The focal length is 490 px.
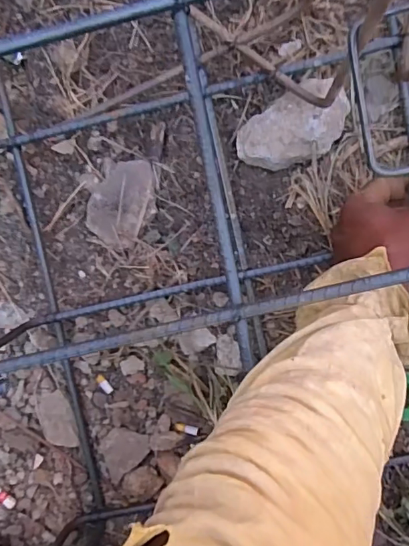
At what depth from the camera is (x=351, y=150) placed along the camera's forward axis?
1.568ft

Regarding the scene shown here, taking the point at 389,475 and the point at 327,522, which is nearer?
the point at 327,522

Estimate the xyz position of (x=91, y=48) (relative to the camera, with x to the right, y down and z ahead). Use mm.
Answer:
(-120, -240, 520)

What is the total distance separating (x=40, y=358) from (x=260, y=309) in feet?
0.450

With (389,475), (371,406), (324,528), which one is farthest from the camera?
(389,475)

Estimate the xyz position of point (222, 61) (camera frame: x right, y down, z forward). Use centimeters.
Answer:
(1.9, -21.9, 50.6)

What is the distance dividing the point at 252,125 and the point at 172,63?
115mm

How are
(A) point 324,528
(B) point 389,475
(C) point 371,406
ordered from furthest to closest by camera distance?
(B) point 389,475 → (C) point 371,406 → (A) point 324,528

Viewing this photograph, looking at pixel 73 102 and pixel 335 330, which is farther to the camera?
pixel 73 102

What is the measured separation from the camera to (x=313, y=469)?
22.2 cm

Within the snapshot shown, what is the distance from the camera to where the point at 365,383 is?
0.899ft

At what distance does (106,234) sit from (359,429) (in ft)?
1.054

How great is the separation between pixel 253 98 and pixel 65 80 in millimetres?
195

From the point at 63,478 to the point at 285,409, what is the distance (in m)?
0.356

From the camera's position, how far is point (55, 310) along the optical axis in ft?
1.606

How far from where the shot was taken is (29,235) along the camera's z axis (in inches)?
19.81

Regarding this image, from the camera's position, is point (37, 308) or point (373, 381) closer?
point (373, 381)

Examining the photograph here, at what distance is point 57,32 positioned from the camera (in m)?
0.282

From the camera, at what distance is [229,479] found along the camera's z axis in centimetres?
20.5

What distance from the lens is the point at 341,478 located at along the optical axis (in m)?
0.230

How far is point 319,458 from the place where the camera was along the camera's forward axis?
228mm

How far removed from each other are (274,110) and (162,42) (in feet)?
0.481

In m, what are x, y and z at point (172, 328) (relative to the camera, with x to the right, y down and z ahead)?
(-0.019, 0.034, 0.294)
